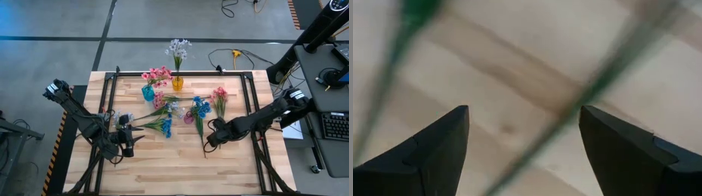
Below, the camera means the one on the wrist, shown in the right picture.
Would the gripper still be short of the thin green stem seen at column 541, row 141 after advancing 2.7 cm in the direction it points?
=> Yes.
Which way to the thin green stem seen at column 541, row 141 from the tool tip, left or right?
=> Right!
